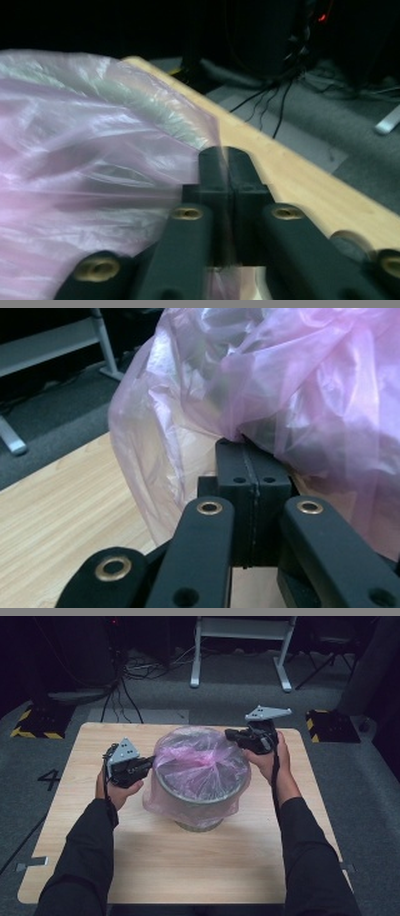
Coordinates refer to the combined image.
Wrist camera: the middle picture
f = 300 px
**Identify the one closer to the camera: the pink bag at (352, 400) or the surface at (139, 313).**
The pink bag at (352, 400)

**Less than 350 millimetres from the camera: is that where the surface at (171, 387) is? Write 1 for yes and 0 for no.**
1

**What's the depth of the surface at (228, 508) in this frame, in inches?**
3 inches

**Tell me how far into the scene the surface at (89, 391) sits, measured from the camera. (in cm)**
193 centimetres

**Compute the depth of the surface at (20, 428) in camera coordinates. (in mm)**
1670 millimetres

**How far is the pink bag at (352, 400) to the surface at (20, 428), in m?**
1.88 metres

